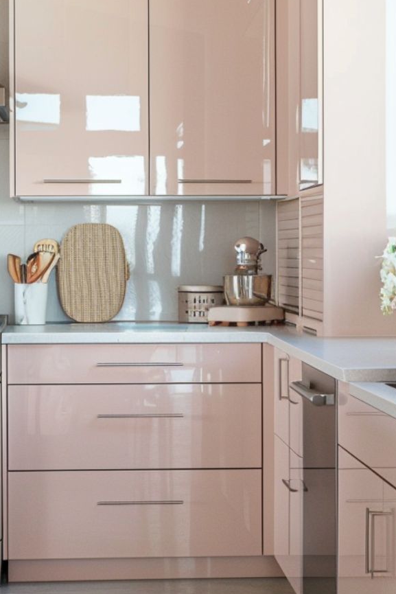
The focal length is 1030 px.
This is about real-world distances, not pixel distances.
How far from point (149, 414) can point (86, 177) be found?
876 mm

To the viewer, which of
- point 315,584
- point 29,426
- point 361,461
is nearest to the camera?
point 361,461

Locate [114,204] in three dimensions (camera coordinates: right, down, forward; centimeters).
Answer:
(-33, -37, 407)

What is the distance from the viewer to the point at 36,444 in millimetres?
3468

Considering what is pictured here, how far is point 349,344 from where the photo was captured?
3.01m

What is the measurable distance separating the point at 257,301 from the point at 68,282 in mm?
740

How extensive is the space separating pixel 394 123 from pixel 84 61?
1150 mm

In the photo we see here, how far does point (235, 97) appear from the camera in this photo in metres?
3.70

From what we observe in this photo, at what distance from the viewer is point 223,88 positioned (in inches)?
145

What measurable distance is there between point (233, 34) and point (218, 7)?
0.36ft

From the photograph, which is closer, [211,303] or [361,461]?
[361,461]

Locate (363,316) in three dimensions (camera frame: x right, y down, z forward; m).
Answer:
(0.52, 0.06, 3.24)

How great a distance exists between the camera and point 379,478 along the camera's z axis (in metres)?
2.13

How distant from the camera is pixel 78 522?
3.49 meters

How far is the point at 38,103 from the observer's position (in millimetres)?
3633

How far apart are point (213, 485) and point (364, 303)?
837mm

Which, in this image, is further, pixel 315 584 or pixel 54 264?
pixel 54 264

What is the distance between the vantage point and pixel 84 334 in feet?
11.3

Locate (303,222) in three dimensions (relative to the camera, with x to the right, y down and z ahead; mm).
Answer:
(362, -255, 3526)

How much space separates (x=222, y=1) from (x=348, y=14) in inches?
25.6

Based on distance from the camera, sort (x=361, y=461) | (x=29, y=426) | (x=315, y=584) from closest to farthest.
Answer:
(x=361, y=461) < (x=315, y=584) < (x=29, y=426)

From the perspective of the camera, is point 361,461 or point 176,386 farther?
point 176,386

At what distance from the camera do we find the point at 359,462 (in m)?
2.31
